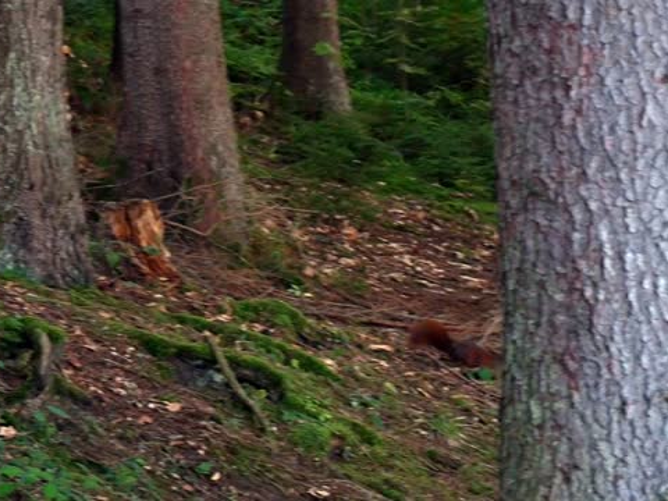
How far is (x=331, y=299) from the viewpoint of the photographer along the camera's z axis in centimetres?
2144

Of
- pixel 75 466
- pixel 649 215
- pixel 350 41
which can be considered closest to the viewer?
pixel 649 215

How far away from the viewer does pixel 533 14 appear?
9.00m

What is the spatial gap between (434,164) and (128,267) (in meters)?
11.0

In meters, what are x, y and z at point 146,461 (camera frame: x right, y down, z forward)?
(-0.85, 0.96, 13.79)

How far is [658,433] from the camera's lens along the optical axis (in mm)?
8787

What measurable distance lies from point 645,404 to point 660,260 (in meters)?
0.42

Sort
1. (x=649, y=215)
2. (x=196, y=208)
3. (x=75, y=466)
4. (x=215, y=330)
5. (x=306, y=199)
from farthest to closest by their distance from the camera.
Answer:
(x=306, y=199), (x=196, y=208), (x=215, y=330), (x=75, y=466), (x=649, y=215)

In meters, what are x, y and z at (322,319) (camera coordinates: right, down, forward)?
(-0.08, 0.46, 20.17)

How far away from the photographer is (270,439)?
15.0 metres

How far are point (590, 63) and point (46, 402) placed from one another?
219 inches

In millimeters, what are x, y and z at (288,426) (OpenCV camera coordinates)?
(-229, 891, 15374)

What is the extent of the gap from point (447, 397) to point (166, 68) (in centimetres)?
405

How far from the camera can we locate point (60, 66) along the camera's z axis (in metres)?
17.1

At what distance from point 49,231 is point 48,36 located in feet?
3.63

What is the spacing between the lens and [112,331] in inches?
636

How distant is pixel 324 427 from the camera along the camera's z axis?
15.5 meters

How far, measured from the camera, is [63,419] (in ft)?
45.3

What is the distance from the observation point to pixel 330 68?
30.0 m

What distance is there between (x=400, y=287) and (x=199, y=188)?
2.45 metres

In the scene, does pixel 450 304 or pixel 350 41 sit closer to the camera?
pixel 450 304

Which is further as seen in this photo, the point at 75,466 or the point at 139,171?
the point at 139,171

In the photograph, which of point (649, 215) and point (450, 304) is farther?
point (450, 304)
